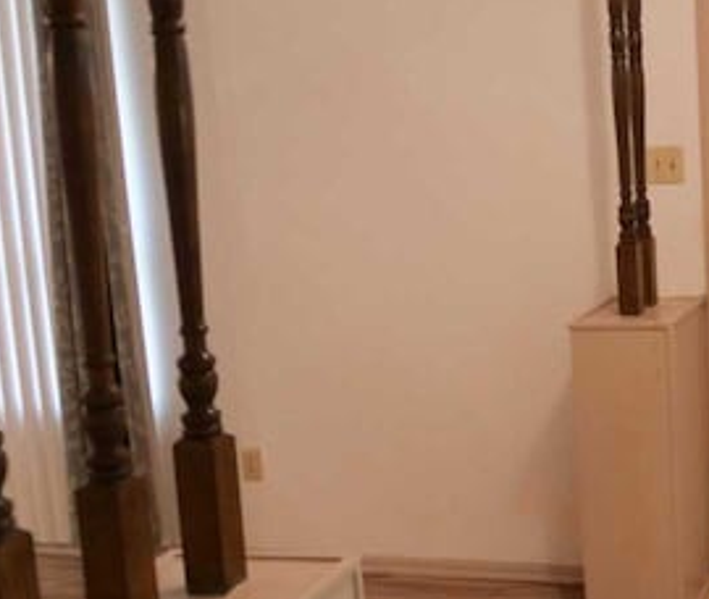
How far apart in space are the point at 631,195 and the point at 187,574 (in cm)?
249

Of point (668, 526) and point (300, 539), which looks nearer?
point (668, 526)

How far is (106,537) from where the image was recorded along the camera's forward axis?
5.19 ft

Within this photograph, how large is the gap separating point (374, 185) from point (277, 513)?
1.16 metres

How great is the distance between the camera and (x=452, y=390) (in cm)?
463

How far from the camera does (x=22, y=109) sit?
509 cm

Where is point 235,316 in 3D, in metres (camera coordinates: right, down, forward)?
(-0.39, 0.06, 4.89)

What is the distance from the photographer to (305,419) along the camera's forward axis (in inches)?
191

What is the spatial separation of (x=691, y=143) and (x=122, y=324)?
76.7 inches

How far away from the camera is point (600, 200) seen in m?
4.36

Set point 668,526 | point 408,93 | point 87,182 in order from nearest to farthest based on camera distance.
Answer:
point 87,182 < point 668,526 < point 408,93

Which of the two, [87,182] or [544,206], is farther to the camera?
[544,206]

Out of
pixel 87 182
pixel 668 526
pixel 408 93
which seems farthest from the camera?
pixel 408 93

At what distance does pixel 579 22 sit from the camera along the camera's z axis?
14.2ft

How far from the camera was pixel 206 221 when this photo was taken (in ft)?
16.0

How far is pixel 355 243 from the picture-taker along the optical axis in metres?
4.70

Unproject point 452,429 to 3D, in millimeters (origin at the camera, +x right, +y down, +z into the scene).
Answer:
(315, 416, 4651)

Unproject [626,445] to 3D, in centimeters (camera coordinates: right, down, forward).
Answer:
(73, 39, 389)

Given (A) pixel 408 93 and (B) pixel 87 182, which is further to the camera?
(A) pixel 408 93

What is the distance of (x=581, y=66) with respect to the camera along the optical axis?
14.2 feet

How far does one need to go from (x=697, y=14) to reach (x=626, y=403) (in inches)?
46.0

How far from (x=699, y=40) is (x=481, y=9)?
0.67 metres

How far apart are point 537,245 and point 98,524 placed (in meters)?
3.03
